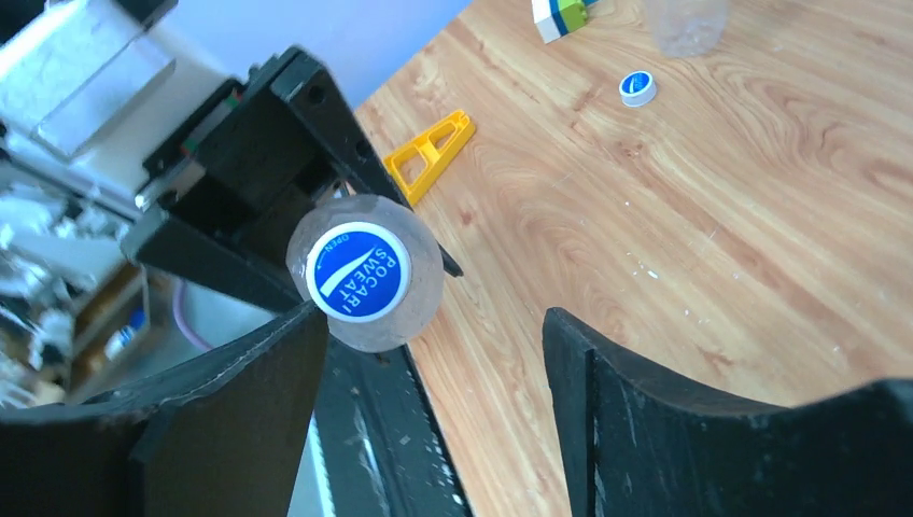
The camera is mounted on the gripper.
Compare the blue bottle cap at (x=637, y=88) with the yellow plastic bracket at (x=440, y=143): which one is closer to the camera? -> In the depth comparison of the blue bottle cap at (x=637, y=88) and the yellow plastic bracket at (x=440, y=143), the closer one is the blue bottle cap.
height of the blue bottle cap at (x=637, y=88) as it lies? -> The blue bottle cap at (x=637, y=88) rises 1.5 centimetres from the table.
